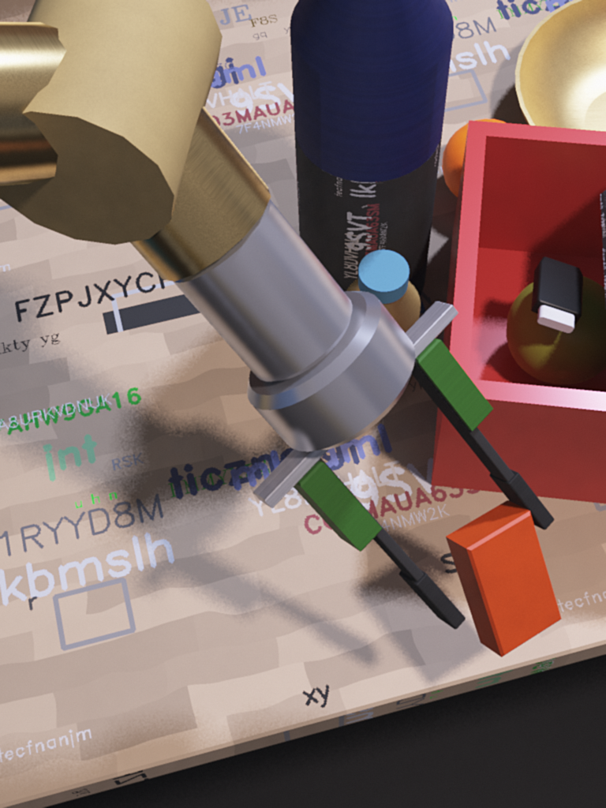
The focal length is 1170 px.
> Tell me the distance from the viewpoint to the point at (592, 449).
approx. 0.682m
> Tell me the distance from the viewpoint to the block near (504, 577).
approx. 0.586m
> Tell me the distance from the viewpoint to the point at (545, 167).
approx. 0.755m
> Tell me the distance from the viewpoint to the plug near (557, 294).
approx. 0.709m
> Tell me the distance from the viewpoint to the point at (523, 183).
approx. 0.771m
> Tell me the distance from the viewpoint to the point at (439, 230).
approx. 0.850m
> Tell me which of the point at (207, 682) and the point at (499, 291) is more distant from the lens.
the point at (499, 291)
